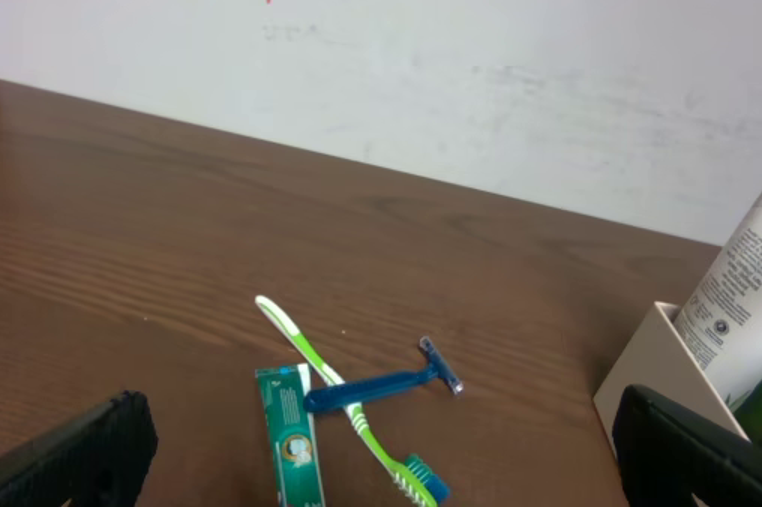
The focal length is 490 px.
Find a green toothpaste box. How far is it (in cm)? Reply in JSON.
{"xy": [284, 381], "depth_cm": 29.3}
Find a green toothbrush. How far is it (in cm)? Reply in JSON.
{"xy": [407, 480], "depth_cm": 25.5}
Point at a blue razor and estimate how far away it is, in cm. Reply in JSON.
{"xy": [330, 398], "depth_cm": 28.5}
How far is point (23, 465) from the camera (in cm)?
6.7
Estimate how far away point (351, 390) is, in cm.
29.6
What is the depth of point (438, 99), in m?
0.57
